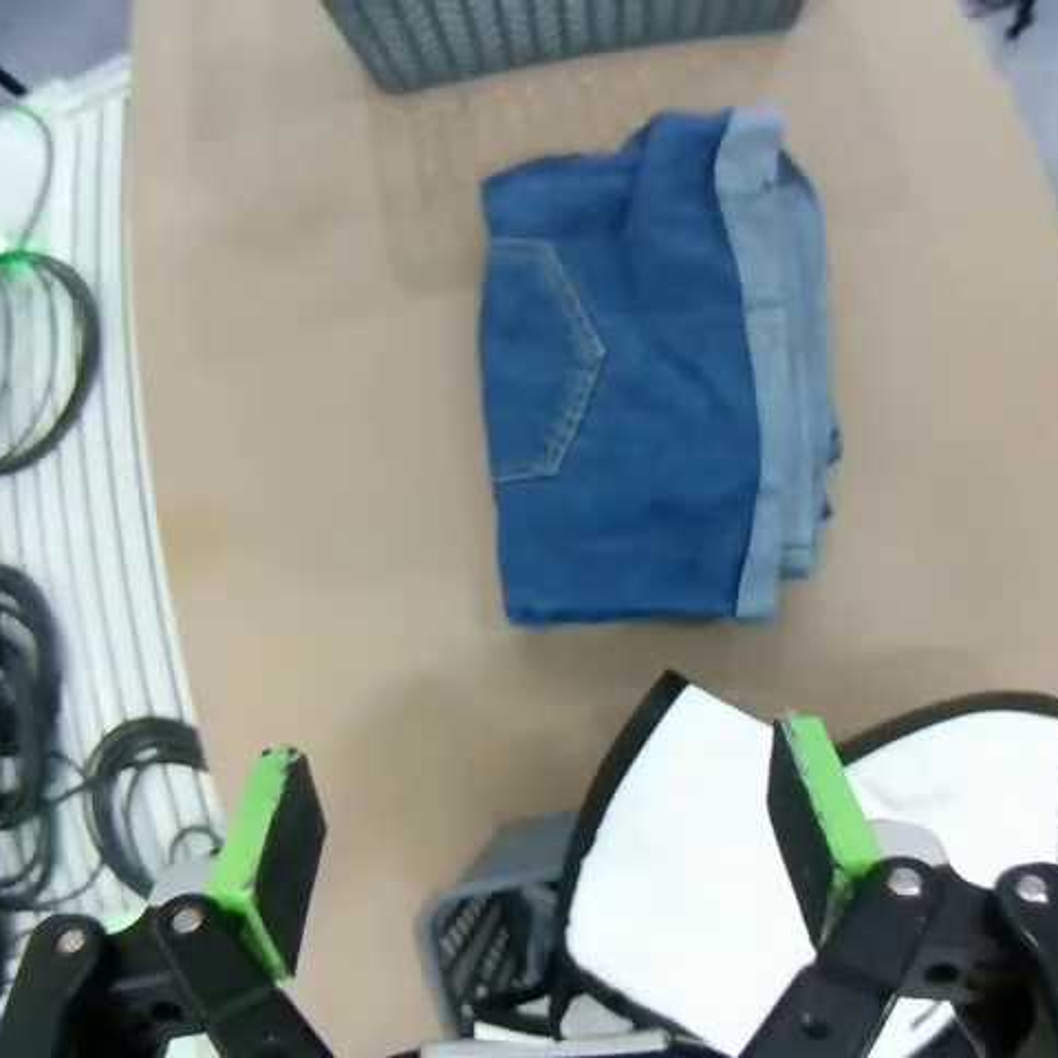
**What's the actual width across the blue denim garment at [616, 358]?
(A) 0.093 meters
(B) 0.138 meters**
(B)

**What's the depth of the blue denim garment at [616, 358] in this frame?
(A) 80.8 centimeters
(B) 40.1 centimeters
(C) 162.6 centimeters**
(B)

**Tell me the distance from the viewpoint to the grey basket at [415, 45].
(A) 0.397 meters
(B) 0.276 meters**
(A)

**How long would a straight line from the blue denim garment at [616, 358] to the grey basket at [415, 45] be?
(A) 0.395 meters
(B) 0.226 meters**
(B)

